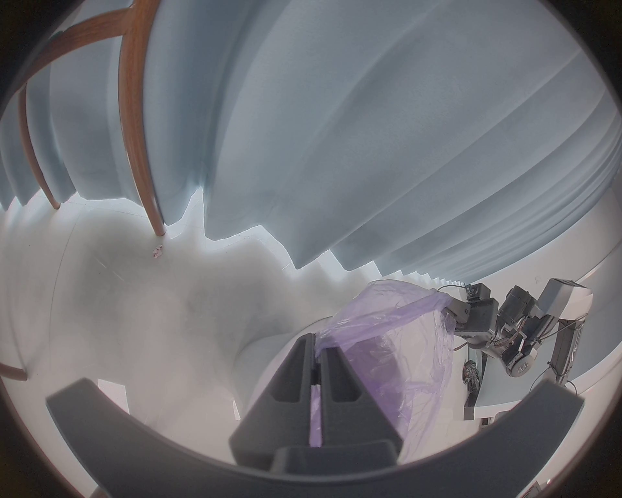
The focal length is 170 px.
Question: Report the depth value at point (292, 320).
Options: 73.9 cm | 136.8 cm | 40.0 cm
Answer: 40.0 cm

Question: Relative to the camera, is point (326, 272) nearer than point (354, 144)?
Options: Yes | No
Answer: No

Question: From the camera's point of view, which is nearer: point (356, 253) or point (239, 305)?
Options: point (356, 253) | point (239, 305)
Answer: point (239, 305)

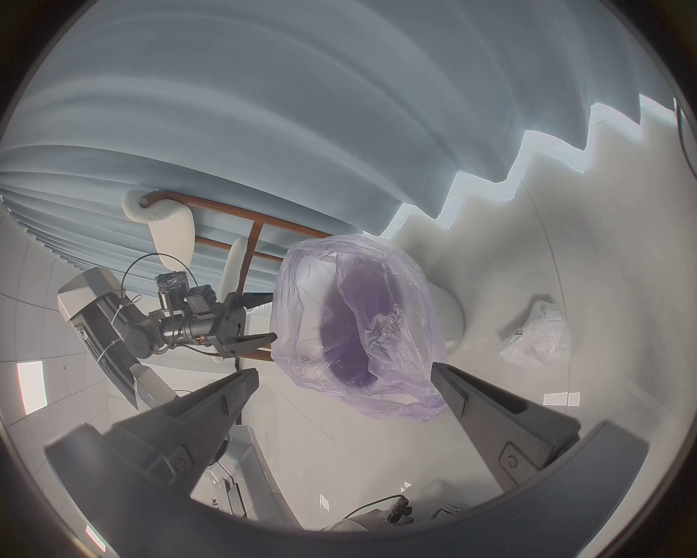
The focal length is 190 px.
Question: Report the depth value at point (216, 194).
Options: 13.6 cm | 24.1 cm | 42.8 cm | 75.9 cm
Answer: 42.8 cm

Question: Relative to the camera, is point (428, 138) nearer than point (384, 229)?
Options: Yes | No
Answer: Yes

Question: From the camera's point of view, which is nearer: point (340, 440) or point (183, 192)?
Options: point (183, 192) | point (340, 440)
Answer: point (183, 192)

